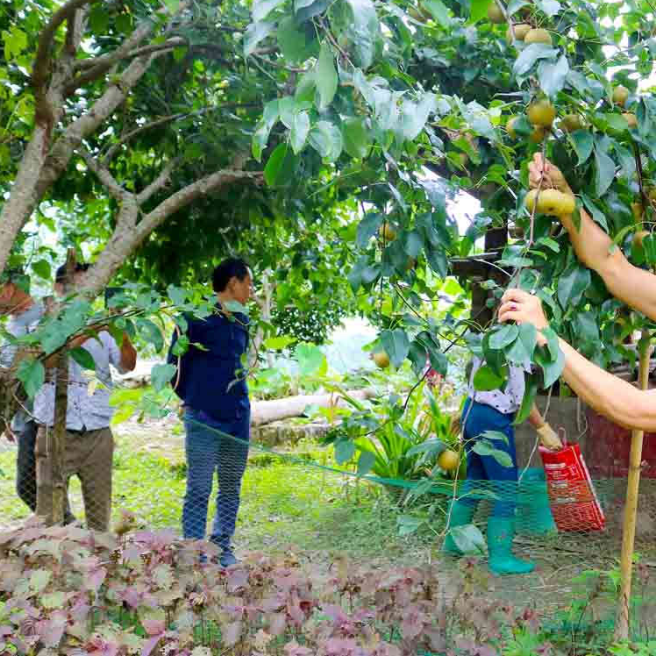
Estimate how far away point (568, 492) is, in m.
3.54
